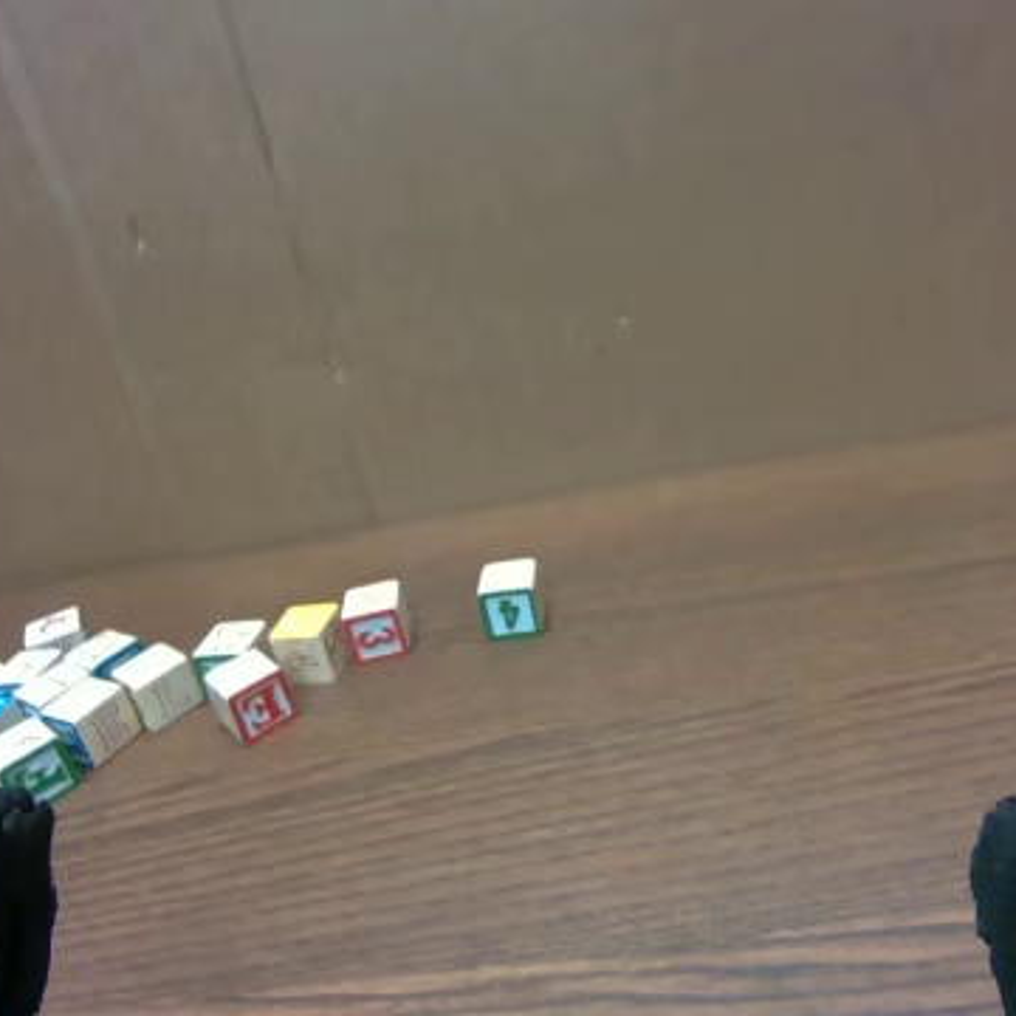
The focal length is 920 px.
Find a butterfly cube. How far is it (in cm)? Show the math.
Pixel: (246, 681)
Edge pixels: (230, 662), (273, 728)
Size in pixels = √((273 - 230)² + (728 - 662)²) = 79 px
True size ≈ 3.9 cm
Depth = focal length × true size / size in pixels = 920 × 3.9 / 79 = 45.4 cm
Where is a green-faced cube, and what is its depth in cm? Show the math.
Pixel: (509, 605)
Edge pixels: (505, 563), (515, 636)
Size in pixels = √((515 - 505)² + (636 - 563)²) = 74 px
True size ≈ 3.8 cm
Depth = focal length × true size / size in pixels = 920 × 3.8 / 74 = 47.2 cm
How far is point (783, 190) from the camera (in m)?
0.55
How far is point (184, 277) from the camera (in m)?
0.58
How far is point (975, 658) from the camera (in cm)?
39.4
